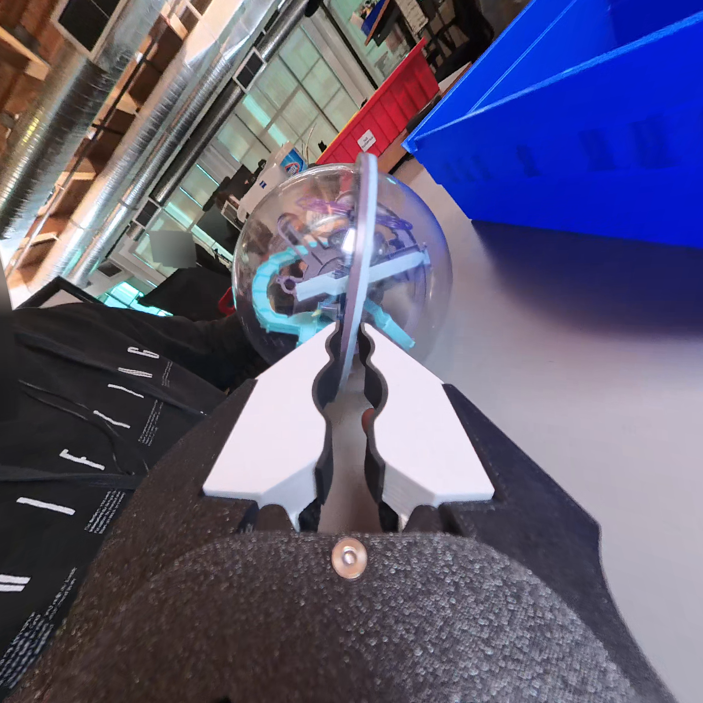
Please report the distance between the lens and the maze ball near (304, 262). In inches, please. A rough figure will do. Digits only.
6
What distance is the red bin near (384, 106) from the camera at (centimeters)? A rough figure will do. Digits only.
71
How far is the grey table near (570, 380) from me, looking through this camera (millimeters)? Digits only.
147
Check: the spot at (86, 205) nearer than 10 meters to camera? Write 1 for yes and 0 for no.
1
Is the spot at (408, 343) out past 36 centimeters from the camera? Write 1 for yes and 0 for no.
0
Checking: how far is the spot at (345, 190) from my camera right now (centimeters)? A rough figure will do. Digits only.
15
